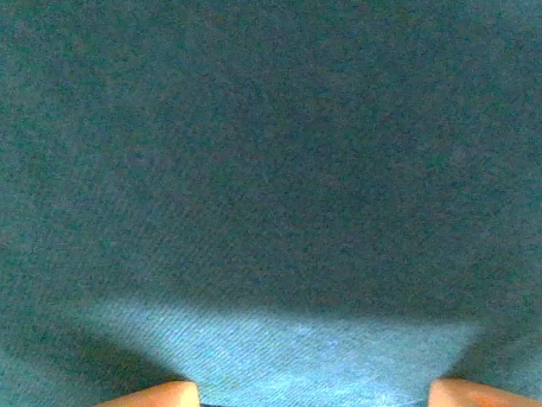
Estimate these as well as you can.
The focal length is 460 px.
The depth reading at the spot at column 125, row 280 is 8 cm.
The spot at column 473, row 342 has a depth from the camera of 8 cm.
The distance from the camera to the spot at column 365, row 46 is 5 cm.
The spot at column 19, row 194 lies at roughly 7 cm from the camera.
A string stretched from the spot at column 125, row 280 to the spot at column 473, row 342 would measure 6 cm.
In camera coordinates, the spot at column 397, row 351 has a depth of 8 cm.
